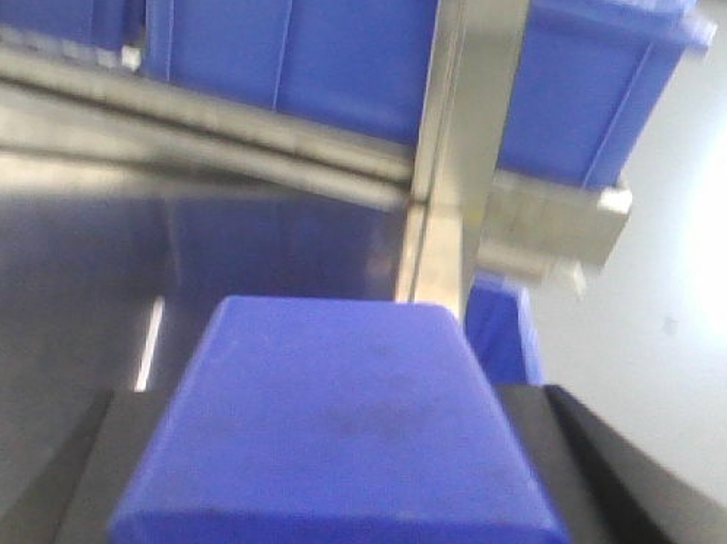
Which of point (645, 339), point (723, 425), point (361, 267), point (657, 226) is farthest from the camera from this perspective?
point (657, 226)

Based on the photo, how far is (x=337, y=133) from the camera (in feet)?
2.033

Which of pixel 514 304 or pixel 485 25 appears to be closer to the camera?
pixel 485 25

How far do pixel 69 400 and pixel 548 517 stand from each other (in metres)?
0.370

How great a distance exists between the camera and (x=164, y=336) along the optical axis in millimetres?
438

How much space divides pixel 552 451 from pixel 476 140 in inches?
19.79

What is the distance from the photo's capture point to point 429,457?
7.8 cm

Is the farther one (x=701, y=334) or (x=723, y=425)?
(x=701, y=334)

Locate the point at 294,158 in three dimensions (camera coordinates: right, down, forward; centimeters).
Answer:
(-6.1, -10.0, 62.4)

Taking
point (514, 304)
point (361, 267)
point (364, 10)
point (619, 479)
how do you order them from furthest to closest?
point (514, 304), point (364, 10), point (361, 267), point (619, 479)

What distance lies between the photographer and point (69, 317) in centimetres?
44.3

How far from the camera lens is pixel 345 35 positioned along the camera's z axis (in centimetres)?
60.5

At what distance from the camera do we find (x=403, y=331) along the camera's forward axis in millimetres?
109

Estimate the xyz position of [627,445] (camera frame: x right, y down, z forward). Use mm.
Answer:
(35, 23, 98)

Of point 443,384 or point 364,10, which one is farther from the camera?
point 364,10

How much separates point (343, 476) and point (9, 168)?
0.592 meters

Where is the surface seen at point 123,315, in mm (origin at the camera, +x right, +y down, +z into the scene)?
(-151, 28, 449)

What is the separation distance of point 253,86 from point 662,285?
1226mm

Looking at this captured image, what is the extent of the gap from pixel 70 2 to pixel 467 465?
2.328ft

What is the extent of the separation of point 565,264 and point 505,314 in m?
0.387

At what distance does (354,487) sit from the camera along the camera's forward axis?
2.86 inches

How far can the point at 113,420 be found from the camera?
0.101 m

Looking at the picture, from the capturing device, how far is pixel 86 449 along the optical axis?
9.5cm
